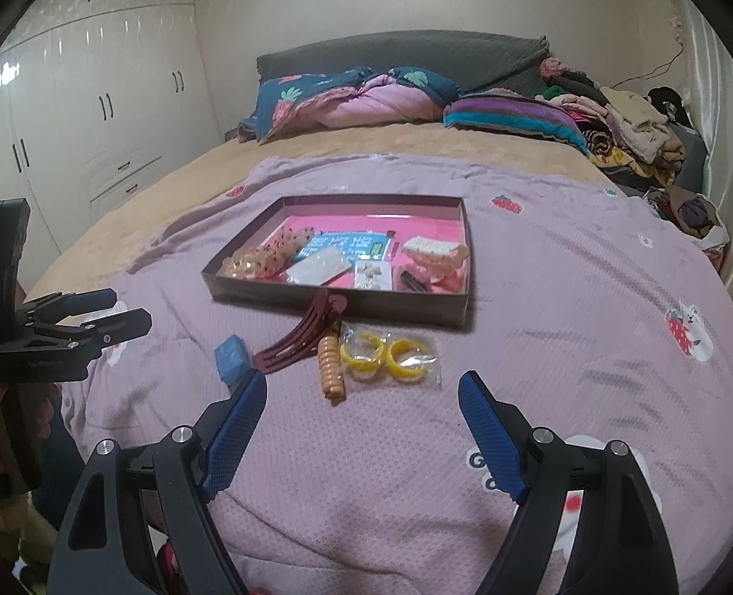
Q: Which one is deeper in the image, the orange spiral clip @ (330, 367) or the spot at (194, 72)? Answer in JSON.
A: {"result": "spot at (194, 72)"}
Q: From this vantage point, how far off is the shallow dark box @ (405, 307) in mm? No need to be exact. Answer in JSON.
A: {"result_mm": 270}
Q: Can you tell me which is farther away, the spot at (337, 492) or the small blue packet @ (230, 358)? Answer in JSON.
A: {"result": "small blue packet @ (230, 358)"}
Q: the spot at (579, 238) vs the maroon hair clip @ (300, 341), which is further away
Answer in JSON.
A: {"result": "spot at (579, 238)"}
Q: how far is the maroon hair clip @ (300, 341) from the small blue packet @ (230, 358) in real life
(in mm) No need to be exact. Answer in JSON.
A: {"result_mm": 66}
Q: Find the distance between the orange spiral clip @ (330, 367) and the shallow dark box @ (405, 307). (in mm) No need to be exact. Answer in JSON.
A: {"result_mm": 88}
